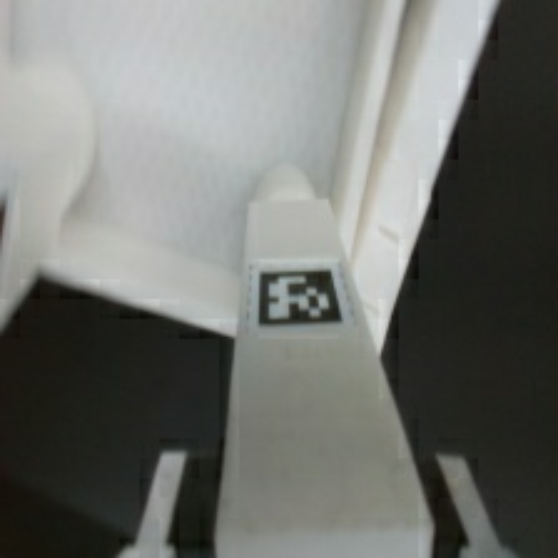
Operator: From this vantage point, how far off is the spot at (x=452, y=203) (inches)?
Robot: Close to 7.6 in.
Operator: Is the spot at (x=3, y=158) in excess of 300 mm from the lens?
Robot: No.
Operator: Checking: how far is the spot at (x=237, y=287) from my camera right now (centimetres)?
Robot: Looks like 18.3 cm.
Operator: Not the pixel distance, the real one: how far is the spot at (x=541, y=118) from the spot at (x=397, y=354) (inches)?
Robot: Looks like 3.6 in.
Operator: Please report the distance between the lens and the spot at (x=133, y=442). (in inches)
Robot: Maybe 8.3 in.
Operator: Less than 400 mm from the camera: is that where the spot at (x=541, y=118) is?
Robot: Yes.
